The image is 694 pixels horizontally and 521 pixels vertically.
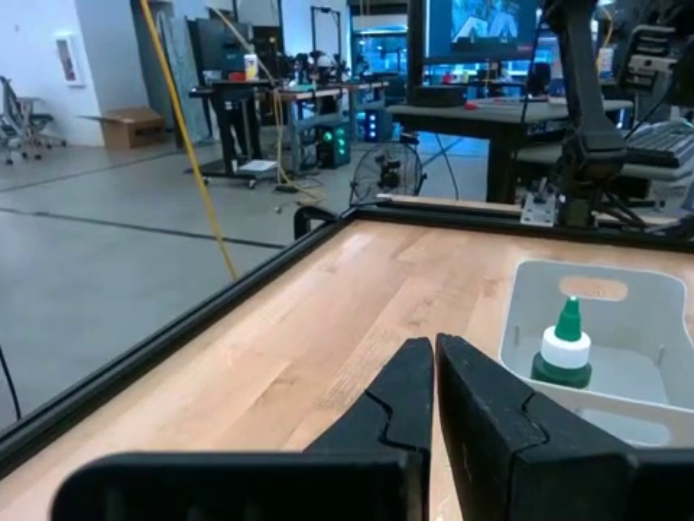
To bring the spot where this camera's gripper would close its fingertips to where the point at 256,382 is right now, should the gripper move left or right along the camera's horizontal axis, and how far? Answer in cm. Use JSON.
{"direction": "left", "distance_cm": 9.7}

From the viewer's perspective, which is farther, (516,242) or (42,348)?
(42,348)

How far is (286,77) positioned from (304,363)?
158.91 inches

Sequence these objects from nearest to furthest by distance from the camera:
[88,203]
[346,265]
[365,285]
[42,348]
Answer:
[365,285], [346,265], [42,348], [88,203]

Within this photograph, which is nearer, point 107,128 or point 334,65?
point 334,65

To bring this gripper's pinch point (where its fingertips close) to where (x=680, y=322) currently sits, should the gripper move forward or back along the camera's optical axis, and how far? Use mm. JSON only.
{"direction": "forward", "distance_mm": 256}

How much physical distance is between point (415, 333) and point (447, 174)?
3.15m

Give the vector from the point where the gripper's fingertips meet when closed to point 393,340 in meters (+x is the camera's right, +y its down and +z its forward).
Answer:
(0.028, 0.060, 0.356)

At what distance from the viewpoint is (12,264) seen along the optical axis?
2.81 metres

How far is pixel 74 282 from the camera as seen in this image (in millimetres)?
2543

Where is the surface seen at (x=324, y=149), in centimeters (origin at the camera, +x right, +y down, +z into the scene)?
(-20.1, -104.1, 445.2)

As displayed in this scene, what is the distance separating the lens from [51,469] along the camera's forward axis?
13.07 inches

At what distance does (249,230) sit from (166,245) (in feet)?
1.68

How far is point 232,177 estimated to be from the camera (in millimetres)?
4260

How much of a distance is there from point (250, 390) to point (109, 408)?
0.362 ft

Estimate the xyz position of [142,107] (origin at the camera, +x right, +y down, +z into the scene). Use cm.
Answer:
(-242.2, -181.8, 578.9)

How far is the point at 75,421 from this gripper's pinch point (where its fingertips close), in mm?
366

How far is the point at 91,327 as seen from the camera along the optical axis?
6.905ft

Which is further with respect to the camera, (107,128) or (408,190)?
(107,128)

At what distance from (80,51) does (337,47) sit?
2.80 meters

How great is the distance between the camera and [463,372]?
0.269 feet

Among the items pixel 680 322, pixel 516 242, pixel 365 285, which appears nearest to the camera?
pixel 680 322

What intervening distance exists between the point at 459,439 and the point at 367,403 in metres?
0.02

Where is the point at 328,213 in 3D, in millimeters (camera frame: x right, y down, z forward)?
(-28, -77, 780)

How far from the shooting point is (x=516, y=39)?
138.9cm

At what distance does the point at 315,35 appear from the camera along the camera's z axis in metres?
4.54

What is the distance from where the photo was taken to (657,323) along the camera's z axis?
394mm
